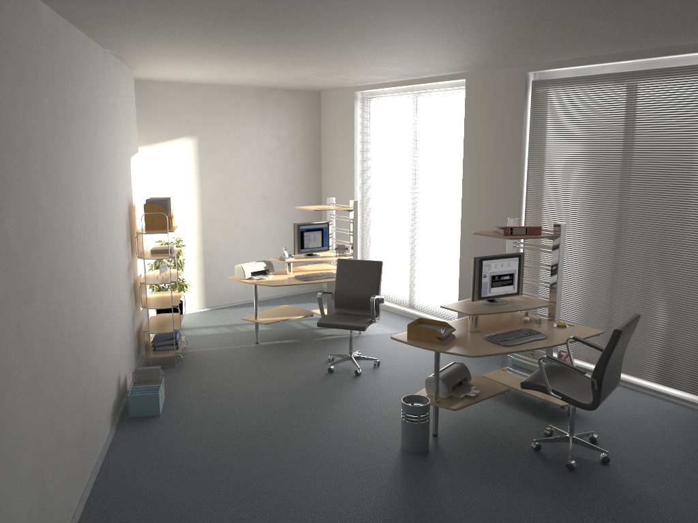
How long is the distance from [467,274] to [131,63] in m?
4.22

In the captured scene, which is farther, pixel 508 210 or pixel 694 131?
pixel 508 210

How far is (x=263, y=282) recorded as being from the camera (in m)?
6.59

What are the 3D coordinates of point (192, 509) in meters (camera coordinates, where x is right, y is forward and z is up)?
(-0.96, 3.73, -1.53)

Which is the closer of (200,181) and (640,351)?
(640,351)

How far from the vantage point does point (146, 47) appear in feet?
16.1

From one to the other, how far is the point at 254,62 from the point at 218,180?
2.54 metres

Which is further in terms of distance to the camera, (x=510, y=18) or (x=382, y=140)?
(x=382, y=140)

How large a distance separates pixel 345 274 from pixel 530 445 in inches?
100.0

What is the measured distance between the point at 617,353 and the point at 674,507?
986 mm

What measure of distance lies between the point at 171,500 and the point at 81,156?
235 centimetres

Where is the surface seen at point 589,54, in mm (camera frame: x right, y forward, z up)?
(2117, 5310, 1823)

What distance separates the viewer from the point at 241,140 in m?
8.22

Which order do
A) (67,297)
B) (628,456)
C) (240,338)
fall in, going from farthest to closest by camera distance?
(240,338), (628,456), (67,297)

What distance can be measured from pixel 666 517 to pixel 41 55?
4502 millimetres

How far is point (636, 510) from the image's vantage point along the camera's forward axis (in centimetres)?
371

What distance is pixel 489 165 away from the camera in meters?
6.58

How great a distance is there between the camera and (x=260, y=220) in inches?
338

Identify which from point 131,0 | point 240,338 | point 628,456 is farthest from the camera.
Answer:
point 240,338

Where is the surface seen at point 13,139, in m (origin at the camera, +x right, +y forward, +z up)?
(-1.58, 2.85, 0.57)

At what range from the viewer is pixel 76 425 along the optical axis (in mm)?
3745

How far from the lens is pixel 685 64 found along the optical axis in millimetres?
4969

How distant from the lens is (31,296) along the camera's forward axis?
3017 mm
